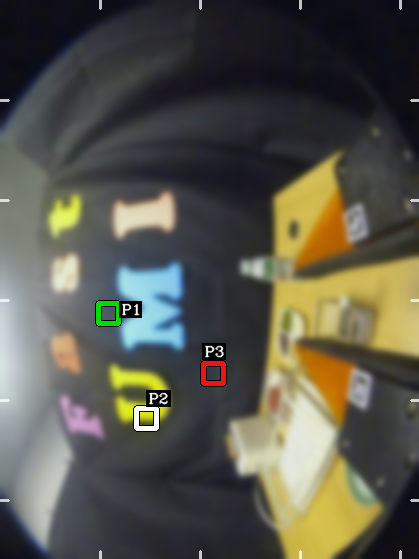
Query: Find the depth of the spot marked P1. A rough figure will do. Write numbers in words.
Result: eight hundred five millimetres
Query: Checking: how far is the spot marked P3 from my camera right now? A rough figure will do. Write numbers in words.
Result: eight hundred forty millimetres
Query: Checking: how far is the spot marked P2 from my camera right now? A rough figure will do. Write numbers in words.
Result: eight hundred fourteen millimetres
